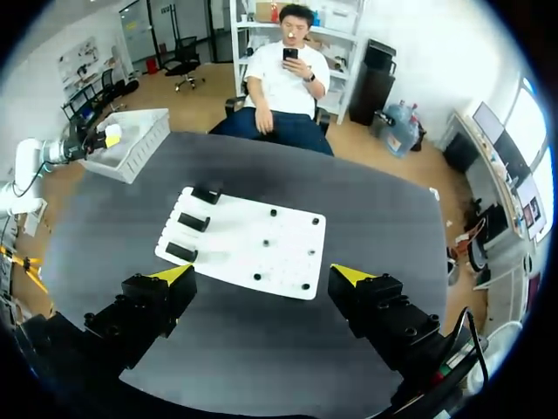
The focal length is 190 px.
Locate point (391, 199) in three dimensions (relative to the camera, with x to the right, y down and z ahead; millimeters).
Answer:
(300, -10, 379)

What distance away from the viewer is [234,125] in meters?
0.85

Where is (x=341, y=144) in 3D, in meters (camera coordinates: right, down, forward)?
(0.678, -0.553, 1.576)

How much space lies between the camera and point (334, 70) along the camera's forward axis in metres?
1.29

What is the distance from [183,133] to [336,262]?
520mm

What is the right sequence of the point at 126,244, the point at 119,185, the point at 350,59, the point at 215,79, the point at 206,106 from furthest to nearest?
1. the point at 215,79
2. the point at 206,106
3. the point at 350,59
4. the point at 119,185
5. the point at 126,244

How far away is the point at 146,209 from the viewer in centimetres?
34.7

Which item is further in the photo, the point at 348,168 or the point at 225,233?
the point at 348,168

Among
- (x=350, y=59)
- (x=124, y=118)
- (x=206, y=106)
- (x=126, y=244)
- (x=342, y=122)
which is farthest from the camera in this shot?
(x=206, y=106)

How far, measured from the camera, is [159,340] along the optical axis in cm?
21.4

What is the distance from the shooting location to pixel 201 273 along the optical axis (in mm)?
286

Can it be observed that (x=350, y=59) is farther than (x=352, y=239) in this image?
Yes

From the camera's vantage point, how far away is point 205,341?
0.739 ft

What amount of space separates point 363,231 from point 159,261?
0.40 m

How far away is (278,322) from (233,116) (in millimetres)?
925

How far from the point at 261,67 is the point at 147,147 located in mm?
845

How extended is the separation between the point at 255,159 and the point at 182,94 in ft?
8.42

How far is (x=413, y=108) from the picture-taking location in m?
1.42

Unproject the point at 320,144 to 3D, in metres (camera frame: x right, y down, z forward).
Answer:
(0.238, -0.273, 0.800)

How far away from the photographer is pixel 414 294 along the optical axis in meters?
0.26

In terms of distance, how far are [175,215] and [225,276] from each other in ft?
0.52

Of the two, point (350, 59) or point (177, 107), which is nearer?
point (350, 59)

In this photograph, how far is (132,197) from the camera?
0.36m
